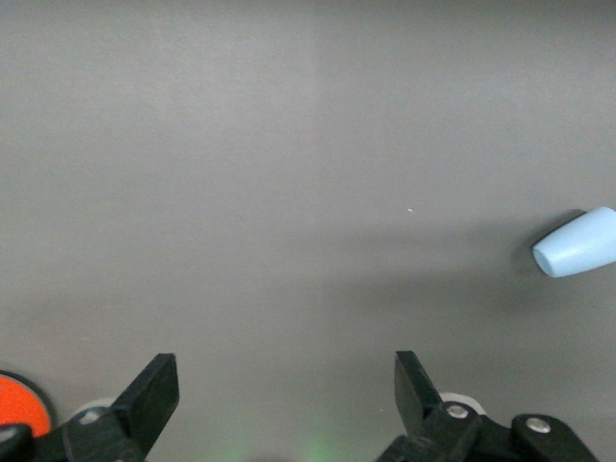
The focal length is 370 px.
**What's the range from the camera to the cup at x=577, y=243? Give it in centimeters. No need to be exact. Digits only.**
51

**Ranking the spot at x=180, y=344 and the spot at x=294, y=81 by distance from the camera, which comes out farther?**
spot at x=180, y=344

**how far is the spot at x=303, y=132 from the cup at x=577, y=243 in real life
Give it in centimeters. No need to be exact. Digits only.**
41

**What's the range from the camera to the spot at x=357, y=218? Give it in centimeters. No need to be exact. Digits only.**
56

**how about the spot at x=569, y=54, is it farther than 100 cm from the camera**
Nope

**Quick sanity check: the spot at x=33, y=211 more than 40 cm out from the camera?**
Yep

